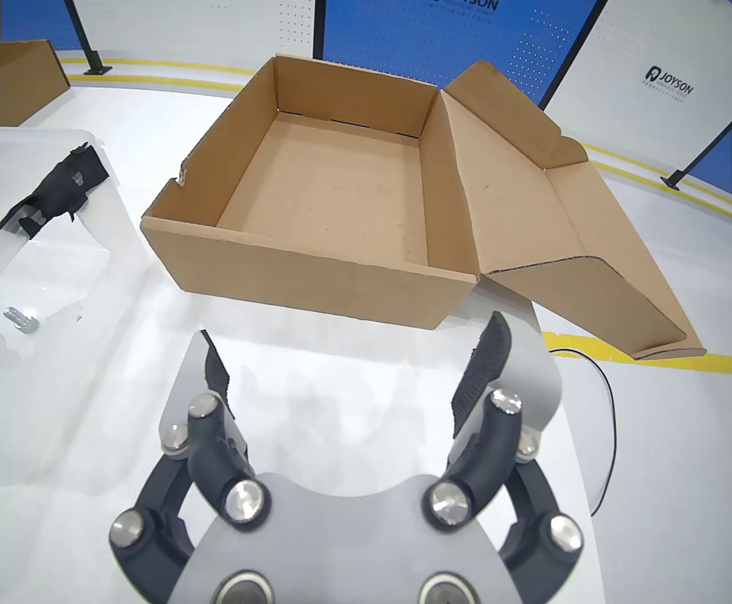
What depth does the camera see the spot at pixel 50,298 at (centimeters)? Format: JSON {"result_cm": 19.8}
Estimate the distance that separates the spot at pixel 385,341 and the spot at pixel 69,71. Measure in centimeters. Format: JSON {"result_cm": 253.1}
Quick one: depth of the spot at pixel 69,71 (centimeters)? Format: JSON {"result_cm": 142.6}
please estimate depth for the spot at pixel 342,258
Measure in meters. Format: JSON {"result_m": 0.167}
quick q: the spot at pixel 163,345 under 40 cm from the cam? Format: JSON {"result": true}
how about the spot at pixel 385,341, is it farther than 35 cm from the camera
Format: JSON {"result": false}
